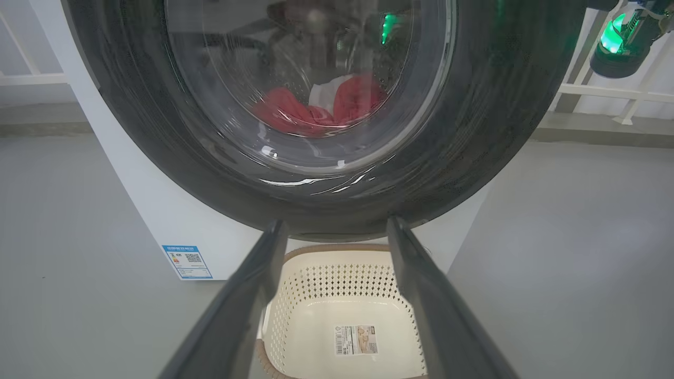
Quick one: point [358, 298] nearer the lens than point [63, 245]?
Yes
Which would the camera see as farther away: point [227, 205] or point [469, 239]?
point [469, 239]
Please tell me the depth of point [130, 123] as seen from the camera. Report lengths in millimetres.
287
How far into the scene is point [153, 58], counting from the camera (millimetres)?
272
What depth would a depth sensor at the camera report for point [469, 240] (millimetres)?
653
